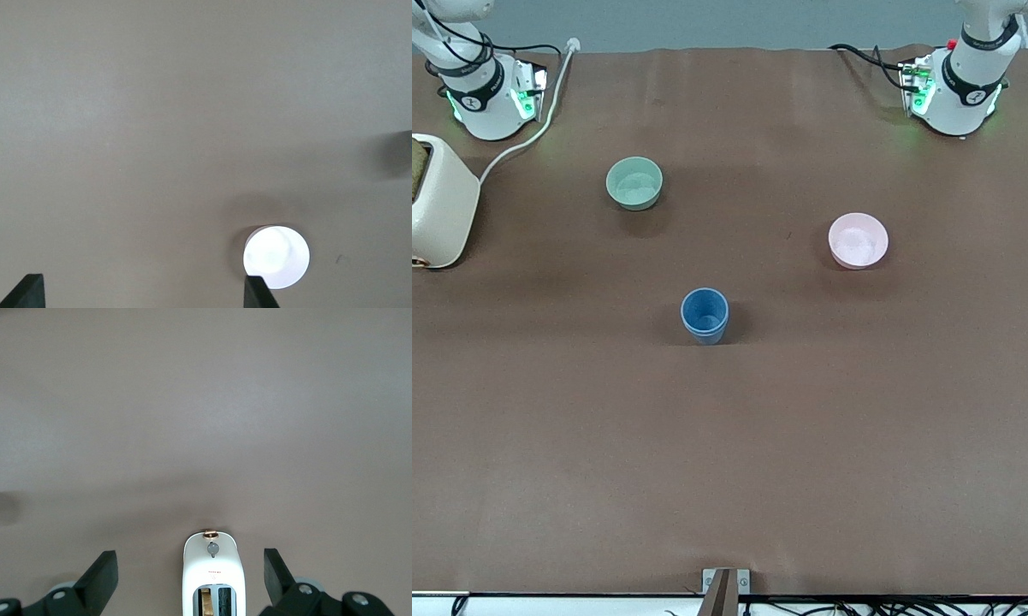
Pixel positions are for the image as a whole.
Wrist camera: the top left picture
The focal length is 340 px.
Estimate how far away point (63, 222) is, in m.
0.650
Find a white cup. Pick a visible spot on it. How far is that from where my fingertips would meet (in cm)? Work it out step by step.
Where the fingertips would meet: at (144, 295), depth ~ 16.4 cm
White cup: at (276, 257), depth ~ 64.7 cm
Forward = object depth - fingertip depth = 64.7 - 16.4 = 48.3 cm
Right of the fingertips ~ 22.4 cm
Down from the fingertips ~ 10.9 cm
Distance = sqrt(forward**2 + right**2 + down**2) = sqrt(48.3**2 + 22.4**2 + 10.9**2) = 54.3 cm
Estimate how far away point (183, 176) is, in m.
0.633
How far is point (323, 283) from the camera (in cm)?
65.3
